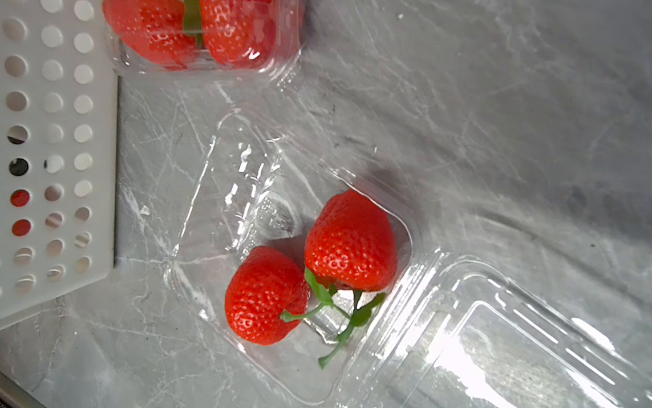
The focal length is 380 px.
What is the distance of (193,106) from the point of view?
218mm

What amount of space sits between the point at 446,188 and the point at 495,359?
2.89 inches

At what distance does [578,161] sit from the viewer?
0.442 ft

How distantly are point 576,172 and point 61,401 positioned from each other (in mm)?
394

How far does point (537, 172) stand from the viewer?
14.2 centimetres

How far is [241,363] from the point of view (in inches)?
9.09

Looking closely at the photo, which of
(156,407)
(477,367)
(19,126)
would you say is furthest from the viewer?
(156,407)

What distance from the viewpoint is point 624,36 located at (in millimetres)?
123

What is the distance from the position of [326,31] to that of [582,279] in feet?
0.475

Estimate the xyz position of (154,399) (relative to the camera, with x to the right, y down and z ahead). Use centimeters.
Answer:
(-11.5, 12.5, 27.3)

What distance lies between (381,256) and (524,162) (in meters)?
0.066

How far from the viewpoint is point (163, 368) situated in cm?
26.4

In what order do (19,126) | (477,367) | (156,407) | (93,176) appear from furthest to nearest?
1. (156,407)
2. (93,176)
3. (19,126)
4. (477,367)

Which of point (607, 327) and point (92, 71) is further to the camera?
point (92, 71)

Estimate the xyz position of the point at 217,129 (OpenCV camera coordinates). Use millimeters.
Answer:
(-56, -37, 212)

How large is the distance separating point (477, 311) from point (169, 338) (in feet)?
0.638

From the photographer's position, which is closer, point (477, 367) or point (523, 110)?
point (523, 110)

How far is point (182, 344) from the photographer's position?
0.251 m

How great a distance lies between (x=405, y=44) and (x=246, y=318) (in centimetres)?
13.0

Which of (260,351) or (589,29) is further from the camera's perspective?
(260,351)

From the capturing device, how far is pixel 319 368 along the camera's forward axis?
0.205 metres

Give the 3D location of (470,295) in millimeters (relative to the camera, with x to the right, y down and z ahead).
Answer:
(64, 37, 161)

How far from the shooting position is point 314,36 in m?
0.178
